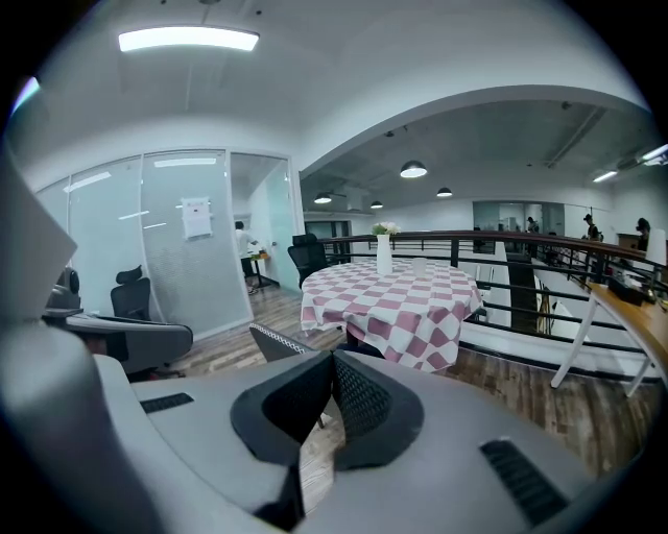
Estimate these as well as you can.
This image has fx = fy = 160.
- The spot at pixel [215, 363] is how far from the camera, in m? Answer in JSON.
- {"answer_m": 1.20}
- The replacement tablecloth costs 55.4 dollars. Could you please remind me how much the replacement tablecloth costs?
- The replacement tablecloth costs 55.4 dollars.
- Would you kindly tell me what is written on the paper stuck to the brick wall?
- The paper is actually stuck to a glass partition rather than a brick wall, and its writing is too small to read.
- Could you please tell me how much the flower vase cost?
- I'm sorry, but the photo doesn't show what the vase cost.
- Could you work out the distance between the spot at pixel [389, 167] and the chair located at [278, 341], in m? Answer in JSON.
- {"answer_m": 5.08}
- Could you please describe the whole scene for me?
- This is a wide-angle view of an indoor office-like space on an upper level, with a wood-look floor, white walls and a dark railing overlooking an open area. A table with a checkered cloth stands near the middle, with glass partitions and office chairs to the left and a wooden-topped table to the right. Parts of a grey and black gripper fill the foreground.
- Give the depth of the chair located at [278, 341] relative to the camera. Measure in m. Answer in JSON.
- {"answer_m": 0.28}
